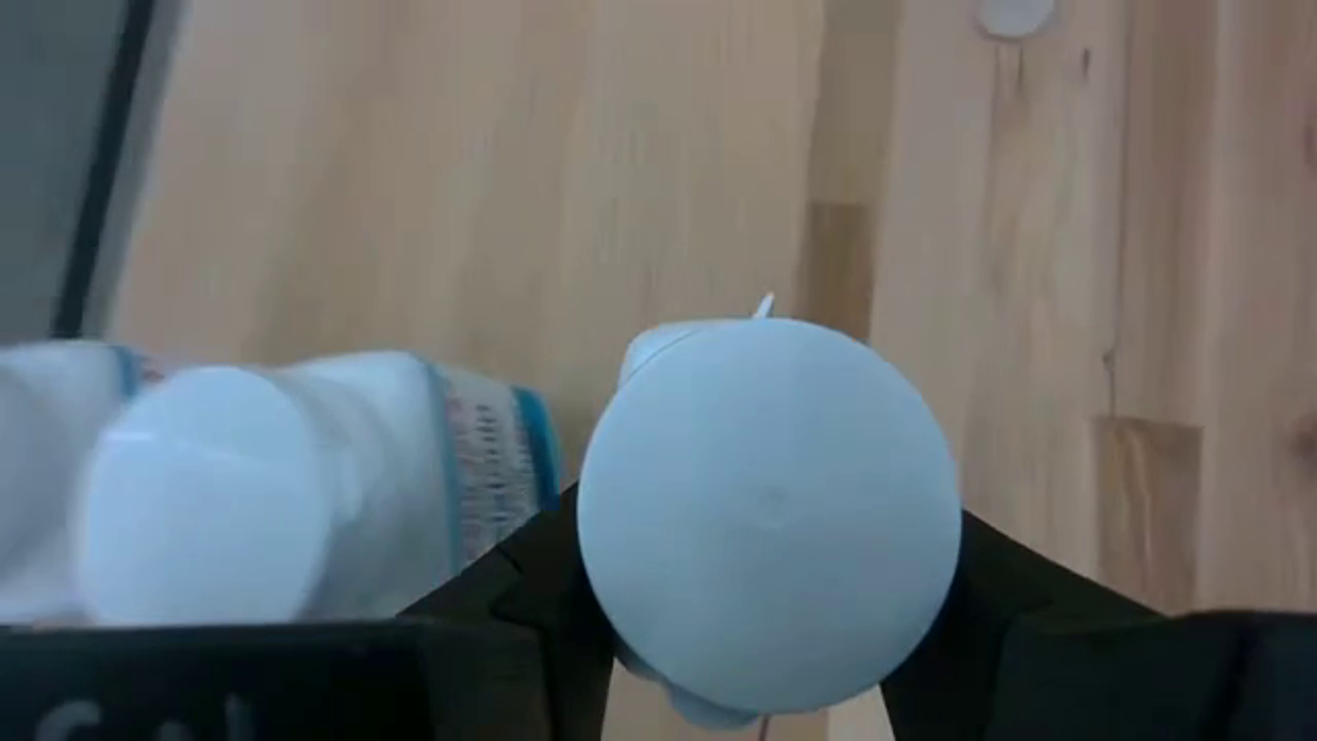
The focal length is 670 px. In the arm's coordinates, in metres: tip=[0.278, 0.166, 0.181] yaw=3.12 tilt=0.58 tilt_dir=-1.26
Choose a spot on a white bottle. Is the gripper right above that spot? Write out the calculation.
White bottle: at (766, 505)
Spot straight below the gripper: (726, 494)
Offset right in the image ~ 0.009 m
Offset up in the image ~ -0.002 m
Image right, in the arm's axes = (cos(yaw), sin(yaw)) = (cos(3.12), sin(3.12)) = (-1.000, 0.022)
Image up, in the arm's axes = (-sin(yaw), cos(yaw)) = (-0.022, -1.000)
Move = offset right * image right + offset up * image up = 0.009 * (-1.000, 0.022) + (-0.002) * (-0.022, -1.000) = (-0.009, 0.002) m
Goal = tip + move = (0.278, 0.166) + (-0.009, 0.002) = (0.269, 0.168) m
Distance to move = sqrt((-0.009)**2 + 0.002**2) = 0.009 m
Lined up (within 0.02 m)? 0.009 < 0.02, so yes
